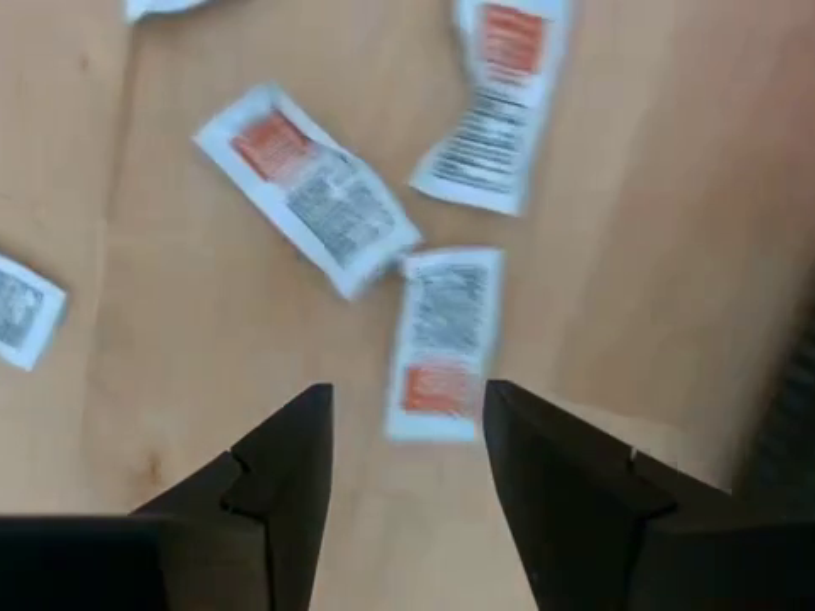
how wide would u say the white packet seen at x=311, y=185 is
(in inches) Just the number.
1.1
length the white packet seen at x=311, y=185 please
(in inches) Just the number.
2.4
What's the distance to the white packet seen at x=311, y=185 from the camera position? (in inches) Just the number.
6.1
